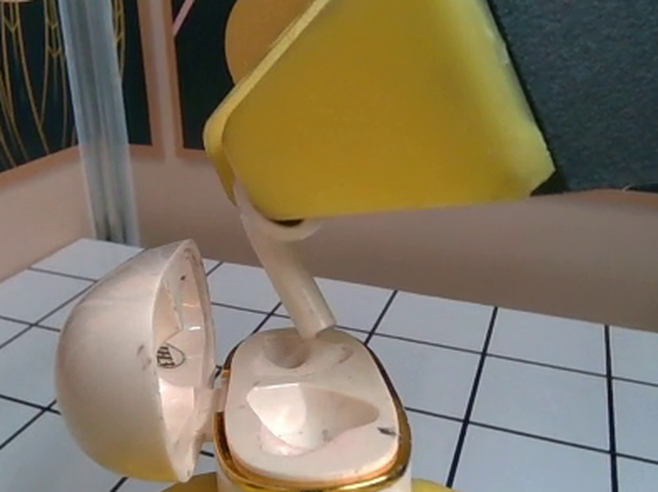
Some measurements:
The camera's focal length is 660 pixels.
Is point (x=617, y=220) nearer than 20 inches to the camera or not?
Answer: no
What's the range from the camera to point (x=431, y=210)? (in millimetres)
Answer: 710 millimetres, roughly.
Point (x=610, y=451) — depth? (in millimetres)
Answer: Roughly 459 millimetres.
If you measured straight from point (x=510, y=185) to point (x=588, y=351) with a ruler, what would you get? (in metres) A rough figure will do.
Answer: I'd say 0.55 metres.
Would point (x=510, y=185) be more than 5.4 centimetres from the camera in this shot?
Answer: yes
